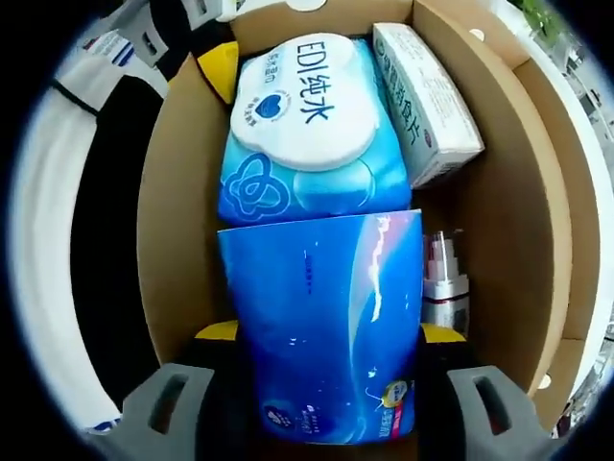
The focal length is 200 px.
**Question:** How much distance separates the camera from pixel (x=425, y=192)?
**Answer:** 12.7 cm

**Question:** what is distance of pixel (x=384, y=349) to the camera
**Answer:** 7.3 cm

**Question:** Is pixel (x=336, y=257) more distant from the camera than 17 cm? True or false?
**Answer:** false

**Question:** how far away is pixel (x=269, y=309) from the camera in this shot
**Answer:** 8.0 cm

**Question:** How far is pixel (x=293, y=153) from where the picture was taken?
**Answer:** 8.1 cm

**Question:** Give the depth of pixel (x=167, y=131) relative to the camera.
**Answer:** 6.8 cm

